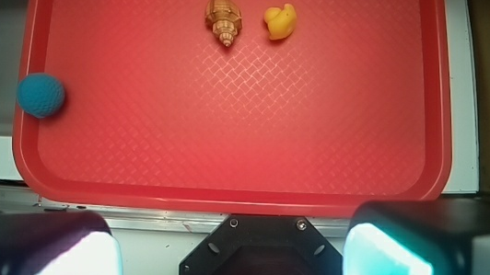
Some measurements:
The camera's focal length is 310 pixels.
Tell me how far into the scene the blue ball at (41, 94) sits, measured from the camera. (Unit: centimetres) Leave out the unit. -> 29.4
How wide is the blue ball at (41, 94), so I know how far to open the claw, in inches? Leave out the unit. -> 1.8
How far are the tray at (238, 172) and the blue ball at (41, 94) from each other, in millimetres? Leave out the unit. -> 210
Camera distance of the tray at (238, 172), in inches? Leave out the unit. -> 12.2
